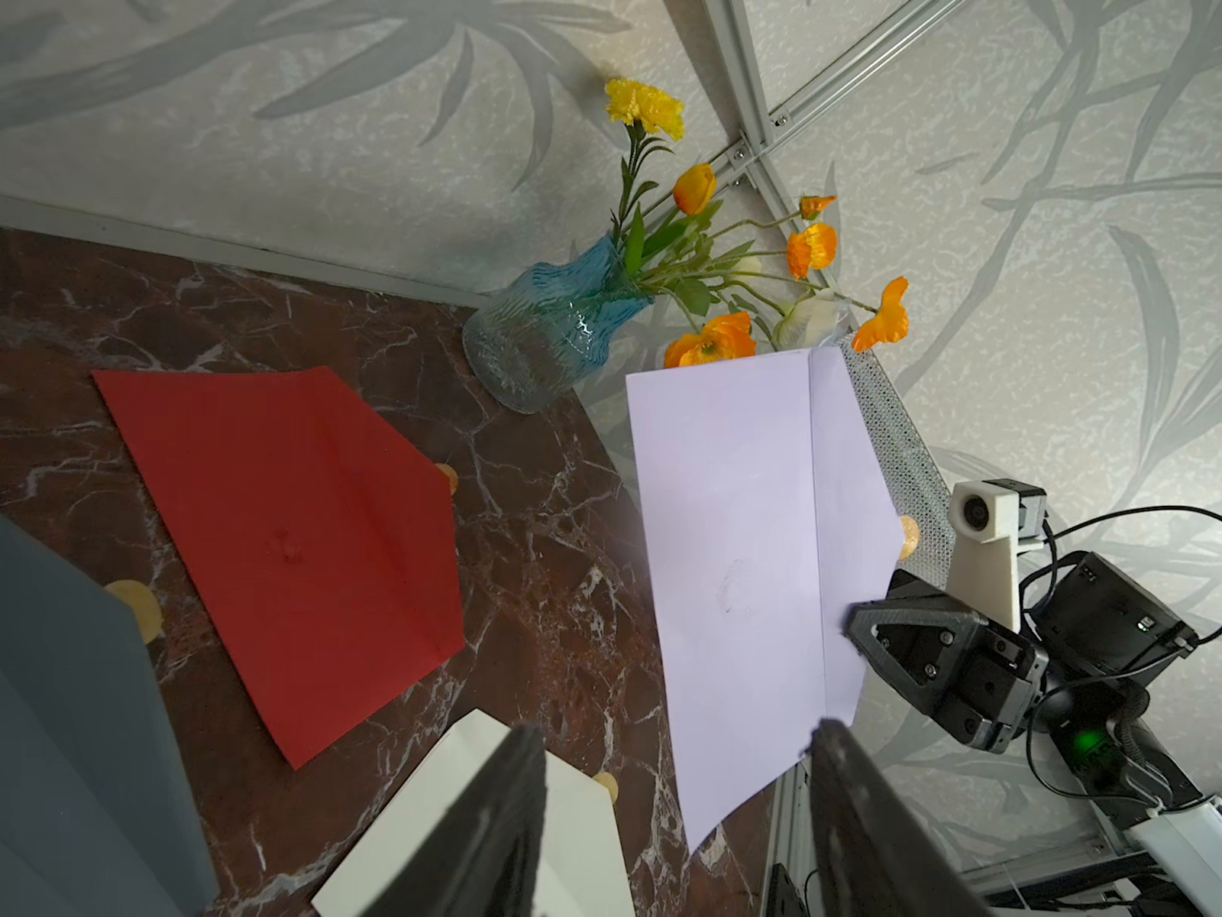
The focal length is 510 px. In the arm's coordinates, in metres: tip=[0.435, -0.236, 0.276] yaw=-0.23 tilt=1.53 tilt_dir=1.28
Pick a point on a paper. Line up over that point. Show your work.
Paper: pixel (775, 536)
Going straight down, the gripper lands: below the picture
Offset right in the picture ≈ 0.092 m
Offset up in the picture ≈ 0.150 m
Picture right, in the arm's axes = (cos(yaw), sin(yaw)) = (cos(-0.23), sin(-0.23)) = (0.974, -0.228)
Picture up, in the arm's axes = (-sin(yaw), cos(yaw)) = (0.228, 0.974)
Move = offset right * picture right + offset up * picture up = 0.092 * (0.974, -0.228) + 0.150 * (0.228, 0.974) = (0.124, 0.125) m
New position = tip + move = (0.435, -0.236) + (0.124, 0.125) = (0.559, -0.111) m
Length of the move = sqrt(0.124^2 + 0.125^2) = 0.176 m
Lined up to begin with (within 0.02 m)? 0.176 >= 0.02, so no
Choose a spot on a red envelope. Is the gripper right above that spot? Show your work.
Red envelope: pixel (302, 504)
Going straight down, the gripper lands: below the picture
Offset right in the picture ≈ -0.061 m
Offset up in the picture ≈ 0.214 m
Picture right, in the arm's axes = (cos(yaw), sin(yaw)) = (cos(-0.23), sin(-0.23)) = (0.974, -0.228)
Picture up, in the arm's axes = (-sin(yaw), cos(yaw)) = (0.228, 0.974)
Move = offset right * picture right + offset up * picture up = -0.061 * (0.974, -0.228) + 0.214 * (0.228, 0.974) = (-0.011, 0.222) m
New position = tip + move = (0.435, -0.236) + (-0.011, 0.222) = (0.424, -0.014) m
Length of the move = sqrt((-0.011)^2 + 0.222^2) = 0.222 m
Lined up (within 0.02 m)? 0.222 >= 0.02, so no
